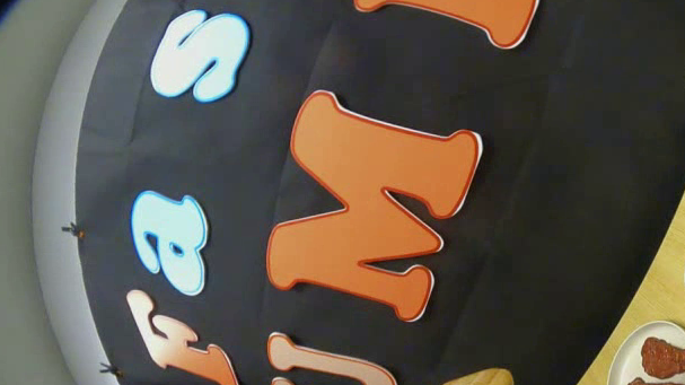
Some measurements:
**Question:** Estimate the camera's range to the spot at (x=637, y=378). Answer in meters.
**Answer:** 0.371

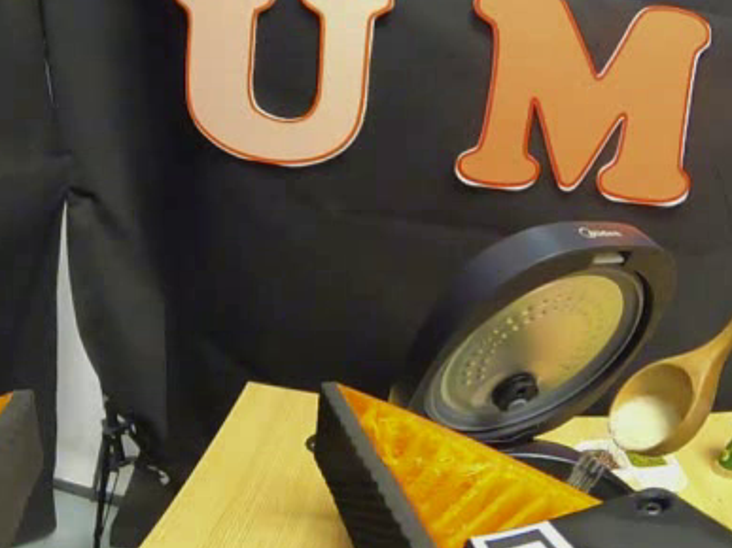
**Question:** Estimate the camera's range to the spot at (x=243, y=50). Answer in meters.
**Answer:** 0.833

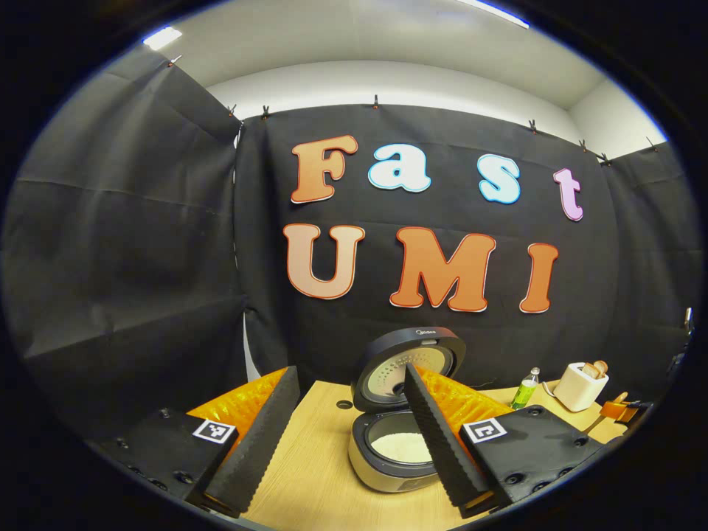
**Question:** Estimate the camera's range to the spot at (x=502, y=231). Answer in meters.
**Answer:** 0.755

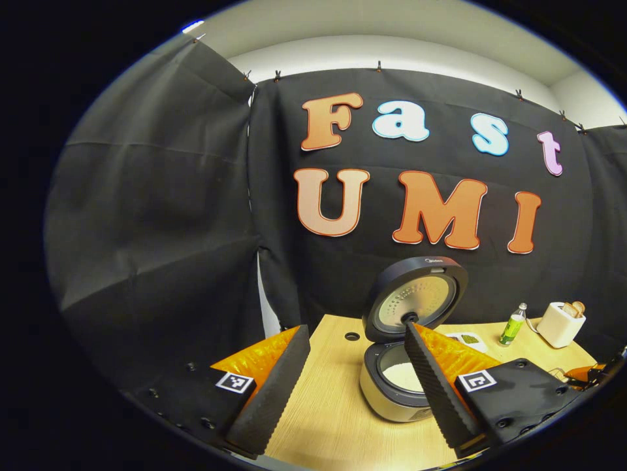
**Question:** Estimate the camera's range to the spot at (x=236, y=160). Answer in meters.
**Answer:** 0.887

